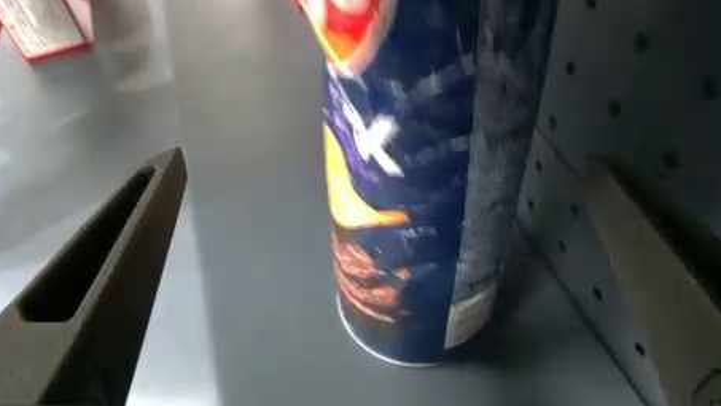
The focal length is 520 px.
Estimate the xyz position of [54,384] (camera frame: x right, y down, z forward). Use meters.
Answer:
(-0.040, 0.024, 0.068)

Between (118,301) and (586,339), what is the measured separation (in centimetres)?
20.2

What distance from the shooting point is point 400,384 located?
22.6 centimetres

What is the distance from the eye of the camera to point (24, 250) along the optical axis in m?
0.28

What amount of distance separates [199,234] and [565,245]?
0.18 metres

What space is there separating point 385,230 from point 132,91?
28.9 centimetres

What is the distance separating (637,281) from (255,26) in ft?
1.22

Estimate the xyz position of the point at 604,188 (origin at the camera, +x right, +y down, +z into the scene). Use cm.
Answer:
(5.3, -0.3, 11.4)

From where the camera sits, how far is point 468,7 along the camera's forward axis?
10.2cm

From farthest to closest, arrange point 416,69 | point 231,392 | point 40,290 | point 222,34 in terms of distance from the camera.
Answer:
point 222,34
point 231,392
point 416,69
point 40,290

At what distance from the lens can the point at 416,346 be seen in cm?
20.4

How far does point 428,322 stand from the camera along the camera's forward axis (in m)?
0.19

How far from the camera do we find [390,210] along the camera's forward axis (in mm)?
149

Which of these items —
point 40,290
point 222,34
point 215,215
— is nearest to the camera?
point 40,290

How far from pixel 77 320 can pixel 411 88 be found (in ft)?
0.26

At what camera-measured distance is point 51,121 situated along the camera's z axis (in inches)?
13.88

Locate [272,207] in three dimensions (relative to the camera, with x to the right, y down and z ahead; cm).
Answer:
(-4.9, 0.2, 29.0)

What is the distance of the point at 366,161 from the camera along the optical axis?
138mm

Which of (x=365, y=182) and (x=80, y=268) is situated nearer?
(x=80, y=268)

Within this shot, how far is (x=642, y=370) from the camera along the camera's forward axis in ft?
0.68

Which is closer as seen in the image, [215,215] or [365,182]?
[365,182]

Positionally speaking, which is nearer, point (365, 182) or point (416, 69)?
point (416, 69)

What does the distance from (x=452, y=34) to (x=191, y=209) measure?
0.22 metres
